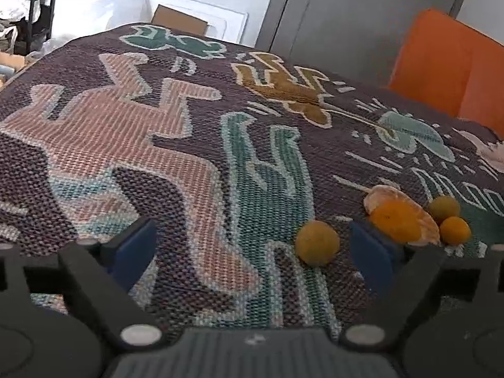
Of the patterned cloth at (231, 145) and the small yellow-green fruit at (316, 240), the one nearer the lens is the small yellow-green fruit.
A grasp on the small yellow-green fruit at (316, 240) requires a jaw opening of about 1.0 inches.
